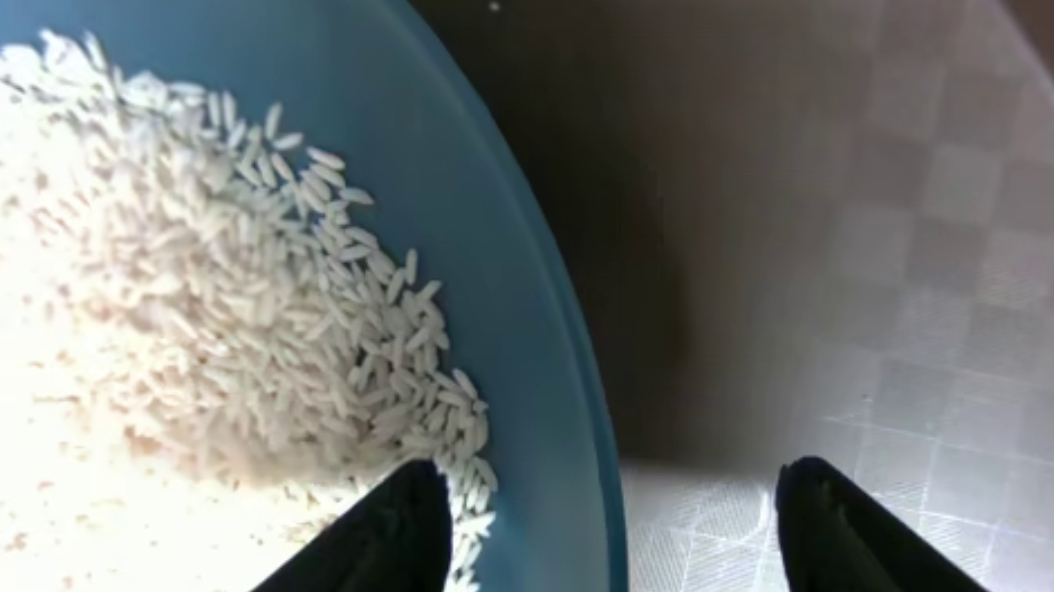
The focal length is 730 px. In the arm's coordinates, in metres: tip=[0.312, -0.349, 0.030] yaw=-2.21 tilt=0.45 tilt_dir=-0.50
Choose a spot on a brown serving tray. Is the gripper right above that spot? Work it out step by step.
Brown serving tray: at (938, 283)
Where the gripper would land: (614, 429)
Offset right in the image ≈ 0.055 m
Offset up in the image ≈ 0.026 m
Image right, in the arm's axes = (cos(yaw), sin(yaw)) = (cos(-2.21), sin(-2.21)) = (-0.597, -0.803)
Image up, in the arm's axes = (-sin(yaw), cos(yaw)) = (0.803, -0.597)
Move = offset right × image right + offset up × image up = 0.055 × (-0.597, -0.803) + 0.026 × (0.803, -0.597) = (-0.012, -0.060) m
Target = tip + move = (0.312, -0.349) + (-0.012, -0.060) = (0.300, -0.409) m
Distance to move = √((-0.012)² + (-0.060)²) = 0.061 m
Lined up (within 0.02 m)? 0.061 ≥ 0.02, so no
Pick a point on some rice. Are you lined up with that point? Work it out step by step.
Rice: at (131, 303)
Where the gripper would land: (614, 429)
Offset right in the image ≈ -0.085 m
Offset up in the image ≈ 0.022 m
Image right, in the arm's axes = (cos(yaw), sin(yaw)) = (cos(-2.21), sin(-2.21)) = (-0.597, -0.803)
Image up, in the arm's axes = (-sin(yaw), cos(yaw)) = (0.803, -0.597)
Move = offset right × image right + offset up × image up = -0.085 × (-0.597, -0.803) + 0.022 × (0.803, -0.597) = (0.068, 0.055) m
Target = tip + move = (0.312, -0.349) + (0.068, 0.055) = (0.380, -0.294) m
Distance to move = √(0.068² + 0.055²) = 0.087 m
Lined up (within 0.02 m)? 0.087 ≥ 0.02, so no
